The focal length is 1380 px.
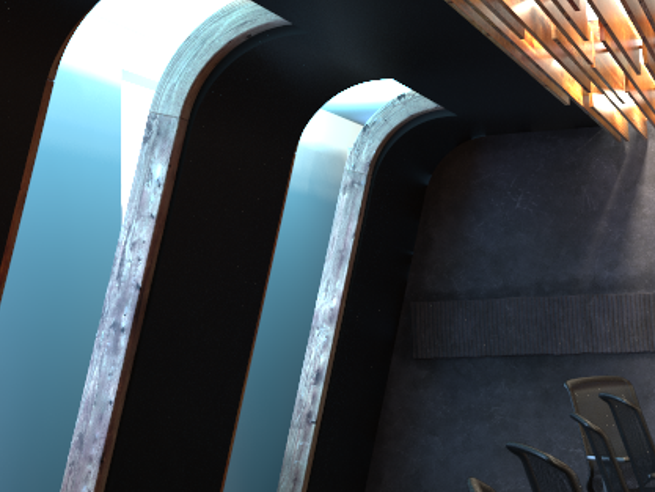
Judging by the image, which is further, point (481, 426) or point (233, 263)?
point (481, 426)

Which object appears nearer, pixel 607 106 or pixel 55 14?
pixel 55 14

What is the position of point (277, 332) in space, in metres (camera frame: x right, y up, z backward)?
(-0.41, -0.68, -11.53)

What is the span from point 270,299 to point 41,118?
19.2 feet

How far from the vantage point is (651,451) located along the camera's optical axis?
6.64 m

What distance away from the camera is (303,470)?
33.2 ft

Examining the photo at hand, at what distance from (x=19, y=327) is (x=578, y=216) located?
203 inches

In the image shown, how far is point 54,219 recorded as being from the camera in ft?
26.5

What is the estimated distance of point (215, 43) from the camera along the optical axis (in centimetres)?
688

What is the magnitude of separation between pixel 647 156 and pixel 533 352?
181 centimetres

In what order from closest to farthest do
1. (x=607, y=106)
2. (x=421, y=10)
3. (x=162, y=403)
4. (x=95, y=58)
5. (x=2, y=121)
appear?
(x=2, y=121), (x=421, y=10), (x=162, y=403), (x=95, y=58), (x=607, y=106)

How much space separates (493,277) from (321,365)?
2.00m

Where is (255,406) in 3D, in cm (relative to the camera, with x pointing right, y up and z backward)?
(-56, -120, -1099)

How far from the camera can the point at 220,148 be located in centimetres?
742

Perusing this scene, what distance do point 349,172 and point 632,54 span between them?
3183 mm

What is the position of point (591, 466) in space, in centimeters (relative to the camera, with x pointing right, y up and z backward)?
(153, -125, -836)

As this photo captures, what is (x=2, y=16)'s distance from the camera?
5.13 metres

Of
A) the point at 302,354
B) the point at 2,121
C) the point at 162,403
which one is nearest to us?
the point at 2,121

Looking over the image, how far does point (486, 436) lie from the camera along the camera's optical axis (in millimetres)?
11398

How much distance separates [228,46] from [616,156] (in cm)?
510

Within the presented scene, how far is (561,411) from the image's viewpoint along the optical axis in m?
11.2

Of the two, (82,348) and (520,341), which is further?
(520,341)

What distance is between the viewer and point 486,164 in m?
11.5
